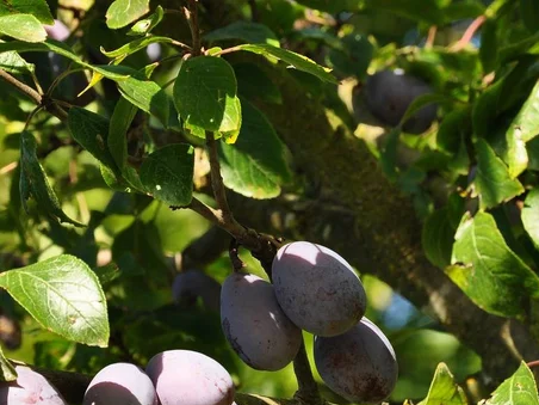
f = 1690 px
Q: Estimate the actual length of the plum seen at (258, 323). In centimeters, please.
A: 4.4 centimeters
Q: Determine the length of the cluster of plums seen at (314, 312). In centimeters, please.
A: 7.9 centimeters
